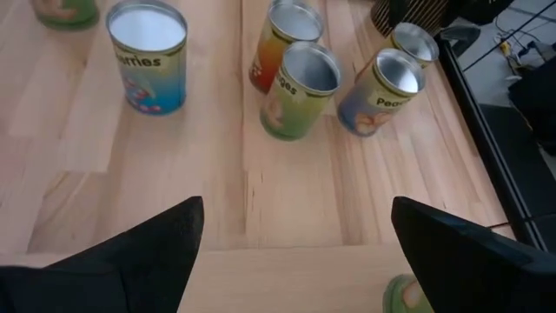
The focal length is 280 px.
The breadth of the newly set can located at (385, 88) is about 5.8 cm.
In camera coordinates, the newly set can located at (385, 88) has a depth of 32.1 cm.
